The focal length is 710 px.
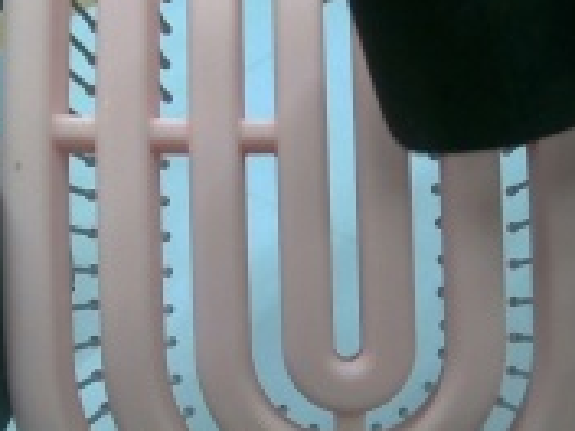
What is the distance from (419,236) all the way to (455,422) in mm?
222

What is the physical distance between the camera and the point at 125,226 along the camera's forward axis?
70 mm

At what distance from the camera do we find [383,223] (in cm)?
7.1

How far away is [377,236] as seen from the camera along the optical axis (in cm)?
7.1

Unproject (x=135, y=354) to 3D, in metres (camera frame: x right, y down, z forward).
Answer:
(-0.015, 0.014, 0.071)

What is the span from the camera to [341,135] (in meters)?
0.350

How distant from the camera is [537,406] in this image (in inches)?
2.82

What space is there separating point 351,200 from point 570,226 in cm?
23.8

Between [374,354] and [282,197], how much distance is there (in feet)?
0.061

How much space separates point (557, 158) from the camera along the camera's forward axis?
0.070 metres

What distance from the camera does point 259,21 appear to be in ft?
1.485

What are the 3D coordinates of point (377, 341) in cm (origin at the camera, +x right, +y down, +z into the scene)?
(0.9, 1.3, 7.2)

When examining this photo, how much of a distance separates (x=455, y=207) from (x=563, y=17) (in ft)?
0.072

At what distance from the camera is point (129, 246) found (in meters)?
0.070

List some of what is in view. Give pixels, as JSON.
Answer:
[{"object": "pink hairbrush", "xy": [341, 318]}]
